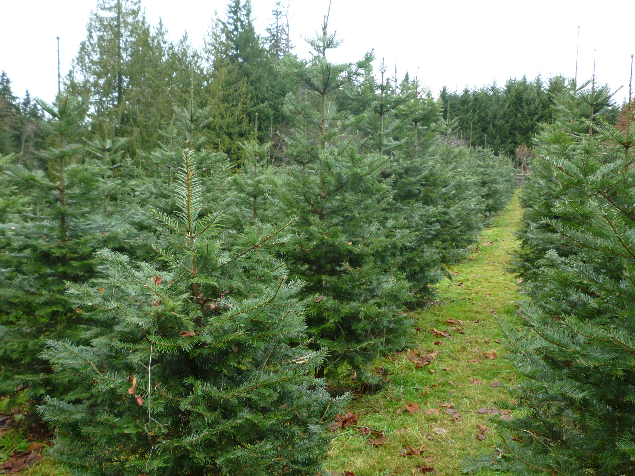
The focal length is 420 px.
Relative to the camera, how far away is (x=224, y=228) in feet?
20.2

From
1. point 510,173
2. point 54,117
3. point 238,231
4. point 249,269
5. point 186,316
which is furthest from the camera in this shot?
point 510,173

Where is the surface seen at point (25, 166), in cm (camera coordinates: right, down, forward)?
(-399, -98, 579)

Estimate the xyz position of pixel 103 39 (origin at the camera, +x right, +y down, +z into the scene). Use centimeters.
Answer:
(-894, -832, 1778)

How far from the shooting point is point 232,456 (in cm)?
257

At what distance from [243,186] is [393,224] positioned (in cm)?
352

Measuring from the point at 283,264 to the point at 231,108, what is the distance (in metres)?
23.8

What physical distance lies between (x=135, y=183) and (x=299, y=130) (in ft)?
26.9

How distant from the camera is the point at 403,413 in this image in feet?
17.4

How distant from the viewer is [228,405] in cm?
281

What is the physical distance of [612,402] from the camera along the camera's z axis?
2.51 metres

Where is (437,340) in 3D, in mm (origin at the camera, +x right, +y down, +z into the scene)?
(2140, 1842, 7544)

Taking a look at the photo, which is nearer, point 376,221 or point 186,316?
point 186,316

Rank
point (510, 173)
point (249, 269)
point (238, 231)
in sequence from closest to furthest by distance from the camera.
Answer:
point (249, 269)
point (238, 231)
point (510, 173)

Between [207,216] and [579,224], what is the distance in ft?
10.2

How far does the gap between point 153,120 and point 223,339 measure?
56.6 feet

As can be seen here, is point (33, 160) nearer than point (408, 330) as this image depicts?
No

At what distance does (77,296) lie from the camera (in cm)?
495

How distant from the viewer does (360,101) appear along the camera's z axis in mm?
9179

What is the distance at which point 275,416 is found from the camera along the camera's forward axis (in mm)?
2825

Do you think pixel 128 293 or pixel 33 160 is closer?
pixel 128 293

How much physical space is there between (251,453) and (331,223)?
3.19 metres

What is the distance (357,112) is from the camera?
10.2m
